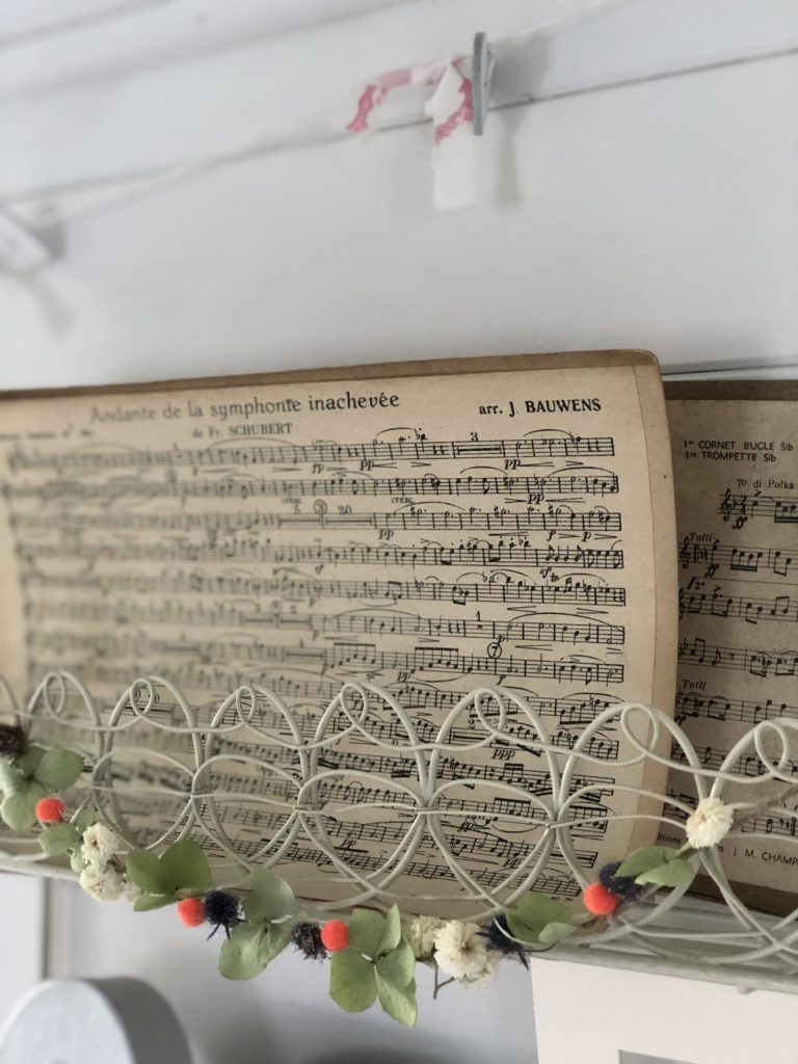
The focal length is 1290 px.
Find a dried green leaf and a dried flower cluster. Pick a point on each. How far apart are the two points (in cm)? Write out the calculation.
Dried green leaf: at (251, 949), depth ≈ 32.7 cm
Dried flower cluster: at (101, 865), depth ≈ 34.1 cm
Gap across the image ≈ 4.5 cm
Depth gap = 34.1 - 32.7 = 1.4 cm
Total distance = √(gap across the image² + depth gap²) = √(4.5² + 1.4²) = 4.7 cm
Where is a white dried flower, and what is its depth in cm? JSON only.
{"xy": [461, 951], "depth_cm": 30.8}
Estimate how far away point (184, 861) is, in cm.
34.2
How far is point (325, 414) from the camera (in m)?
0.39
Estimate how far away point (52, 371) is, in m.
0.47
